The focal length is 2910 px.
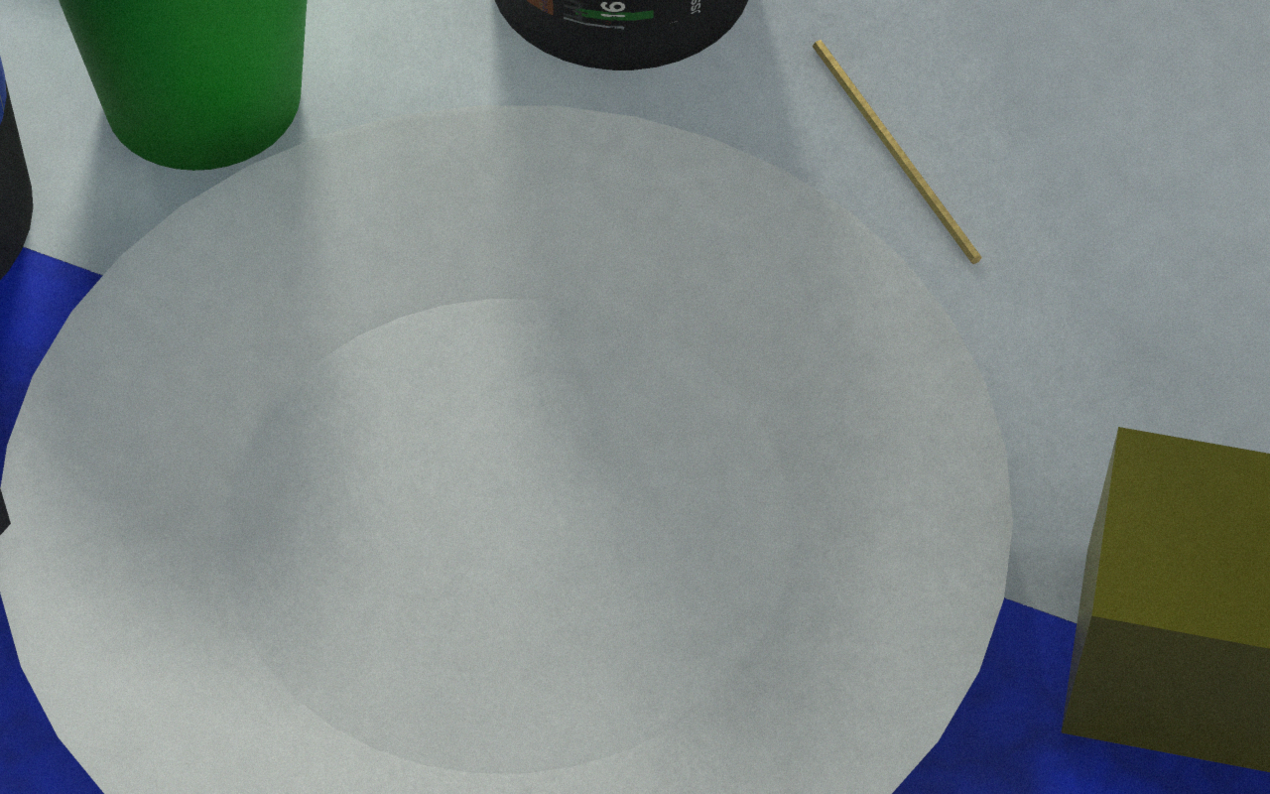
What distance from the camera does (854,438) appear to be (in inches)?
25.65

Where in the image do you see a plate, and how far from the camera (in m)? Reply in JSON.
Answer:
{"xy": [505, 479], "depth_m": 0.651}

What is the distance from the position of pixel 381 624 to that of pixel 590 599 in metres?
0.046

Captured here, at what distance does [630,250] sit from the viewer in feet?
2.241

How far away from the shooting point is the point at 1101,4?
744 millimetres

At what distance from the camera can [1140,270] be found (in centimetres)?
69.4

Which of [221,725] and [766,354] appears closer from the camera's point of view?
[221,725]

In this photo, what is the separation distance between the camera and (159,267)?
669mm

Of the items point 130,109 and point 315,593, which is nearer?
point 315,593

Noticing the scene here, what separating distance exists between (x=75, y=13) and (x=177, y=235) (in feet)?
0.183

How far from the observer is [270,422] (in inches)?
25.98

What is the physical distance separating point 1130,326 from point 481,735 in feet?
0.613

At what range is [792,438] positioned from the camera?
2.155 ft

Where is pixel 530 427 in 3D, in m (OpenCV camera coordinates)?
(-0.024, 0.007, 0.660)

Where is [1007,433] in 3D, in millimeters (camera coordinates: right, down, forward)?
(85, 8, 665)

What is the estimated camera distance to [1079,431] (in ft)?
2.184

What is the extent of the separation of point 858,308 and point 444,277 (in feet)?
0.320
